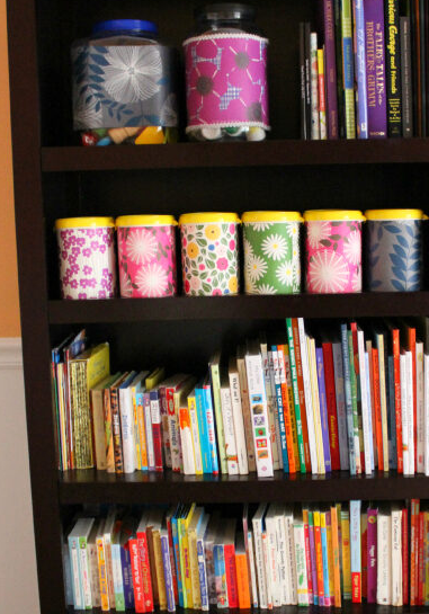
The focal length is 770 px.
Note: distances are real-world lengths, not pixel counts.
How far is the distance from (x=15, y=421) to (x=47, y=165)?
69 centimetres

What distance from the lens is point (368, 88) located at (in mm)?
1377

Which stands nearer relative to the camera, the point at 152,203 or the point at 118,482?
the point at 118,482

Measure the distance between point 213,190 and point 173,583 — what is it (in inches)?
32.5

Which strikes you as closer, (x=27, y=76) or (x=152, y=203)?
(x=27, y=76)

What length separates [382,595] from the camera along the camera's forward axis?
1.45 metres

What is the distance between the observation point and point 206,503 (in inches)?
62.6

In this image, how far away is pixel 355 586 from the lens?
4.81ft

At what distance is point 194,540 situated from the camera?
4.84 ft

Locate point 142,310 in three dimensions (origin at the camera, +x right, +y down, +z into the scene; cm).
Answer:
(-13, 1, 142)

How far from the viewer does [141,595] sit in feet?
4.90

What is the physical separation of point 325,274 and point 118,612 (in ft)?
2.56

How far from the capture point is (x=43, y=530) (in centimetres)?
147

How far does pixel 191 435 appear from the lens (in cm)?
146

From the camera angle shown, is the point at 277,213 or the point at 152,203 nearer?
the point at 277,213

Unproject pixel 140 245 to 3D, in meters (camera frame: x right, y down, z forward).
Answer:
(-0.14, -0.11, 1.43)

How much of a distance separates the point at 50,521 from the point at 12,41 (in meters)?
0.87

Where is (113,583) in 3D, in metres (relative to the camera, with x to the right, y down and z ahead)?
(-0.20, 0.54, 1.50)

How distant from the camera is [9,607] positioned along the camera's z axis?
187 centimetres

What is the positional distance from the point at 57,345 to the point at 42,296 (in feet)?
0.45

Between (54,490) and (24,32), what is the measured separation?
2.71 feet
